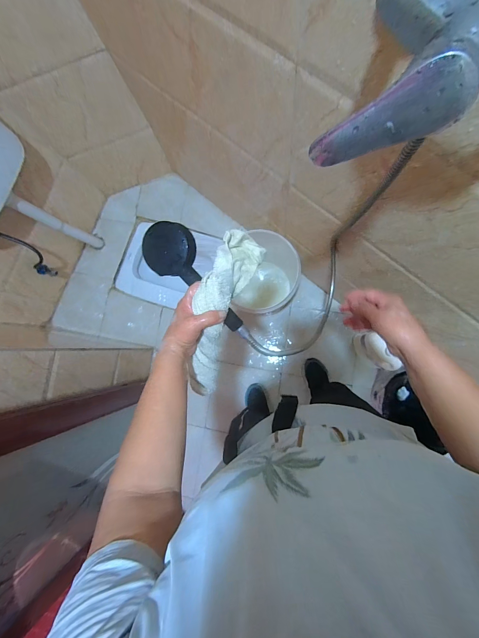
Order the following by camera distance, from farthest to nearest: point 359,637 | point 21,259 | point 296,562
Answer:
1. point 21,259
2. point 296,562
3. point 359,637

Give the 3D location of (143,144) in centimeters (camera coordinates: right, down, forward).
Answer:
(-39.6, -72.5, 115.0)

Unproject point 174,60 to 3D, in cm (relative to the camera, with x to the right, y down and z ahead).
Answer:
(-14.0, -55.9, 59.9)

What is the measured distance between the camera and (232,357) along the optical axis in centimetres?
123.1

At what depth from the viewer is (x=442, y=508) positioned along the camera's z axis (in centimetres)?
17.1

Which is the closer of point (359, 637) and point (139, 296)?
point (359, 637)

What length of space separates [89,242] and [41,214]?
0.317 meters

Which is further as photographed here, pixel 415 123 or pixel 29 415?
pixel 29 415

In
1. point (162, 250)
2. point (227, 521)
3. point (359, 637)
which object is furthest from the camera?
point (162, 250)

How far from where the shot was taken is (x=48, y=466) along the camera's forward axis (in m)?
0.674

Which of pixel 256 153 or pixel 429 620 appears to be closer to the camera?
pixel 429 620

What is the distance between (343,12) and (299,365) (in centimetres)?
106.9

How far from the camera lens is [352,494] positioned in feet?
0.644

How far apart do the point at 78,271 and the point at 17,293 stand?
1.007ft

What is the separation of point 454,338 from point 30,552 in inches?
44.95

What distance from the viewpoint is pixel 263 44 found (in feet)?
1.345

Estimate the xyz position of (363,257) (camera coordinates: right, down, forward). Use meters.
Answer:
(0.328, -0.161, 0.731)

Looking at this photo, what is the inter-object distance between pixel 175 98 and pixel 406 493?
93.6 centimetres

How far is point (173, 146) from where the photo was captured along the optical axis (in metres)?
1.103

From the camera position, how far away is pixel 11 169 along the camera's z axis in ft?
2.806

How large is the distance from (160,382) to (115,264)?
1.230 meters

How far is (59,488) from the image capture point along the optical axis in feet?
2.314

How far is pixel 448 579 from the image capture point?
0.146m
